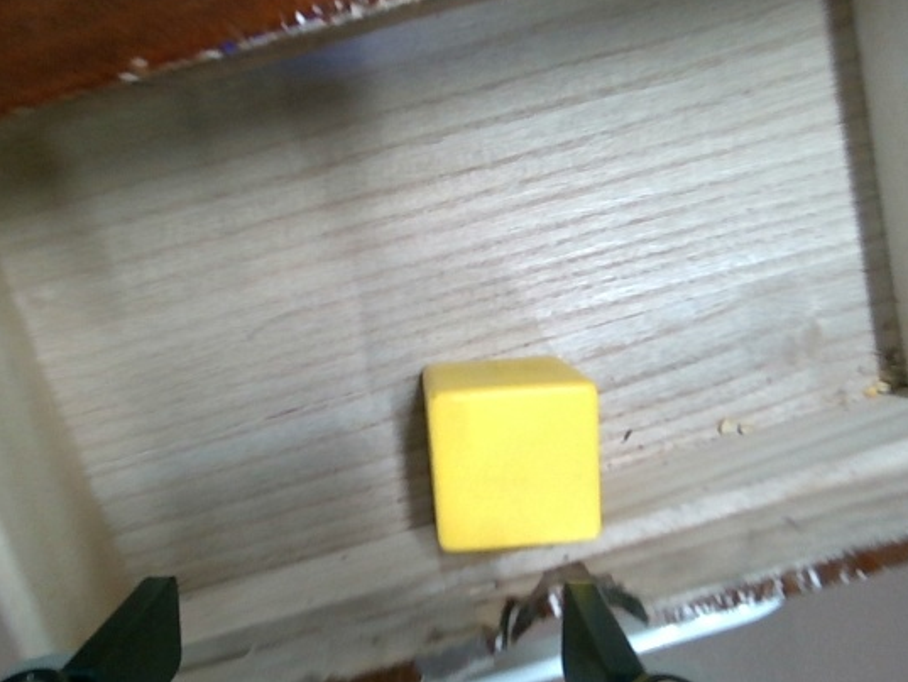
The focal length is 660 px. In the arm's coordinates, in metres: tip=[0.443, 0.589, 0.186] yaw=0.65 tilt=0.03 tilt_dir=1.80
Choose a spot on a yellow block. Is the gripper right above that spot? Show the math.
Yellow block: at (511, 423)
Where the gripper would land: (385, 507)
Offset right in the picture ≈ 0.038 m
Offset up in the picture ≈ 0.039 m
Picture right, in the arm's axes = (cos(yaw), sin(yaw)) = (cos(0.65), sin(0.65)) = (0.796, 0.605)
Picture up, in the arm's axes = (-sin(yaw), cos(yaw)) = (-0.605, 0.796)
Move = offset right · picture right + offset up · picture up = 0.038 · (0.796, 0.605) + 0.039 · (-0.605, 0.796) = (0.007, 0.054) m
New position = tip + move = (0.443, 0.589) + (0.007, 0.054) = (0.450, 0.643) m
Length of the move = √(0.007² + 0.054²) = 0.054 m
Lined up (within 0.02 m)? 0.054 ≥ 0.02, so no
